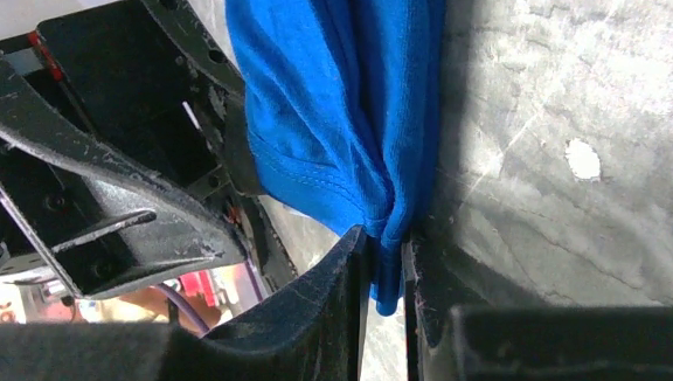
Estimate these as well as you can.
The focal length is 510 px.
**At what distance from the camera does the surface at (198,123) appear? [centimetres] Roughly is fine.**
24 centimetres or so.

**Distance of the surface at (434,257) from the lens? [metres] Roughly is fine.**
Looks like 0.12 metres.

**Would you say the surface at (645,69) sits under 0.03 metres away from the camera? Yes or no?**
no

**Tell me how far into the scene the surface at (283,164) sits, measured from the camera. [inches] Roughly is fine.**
Estimated at 7 inches.

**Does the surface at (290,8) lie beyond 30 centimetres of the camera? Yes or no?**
no

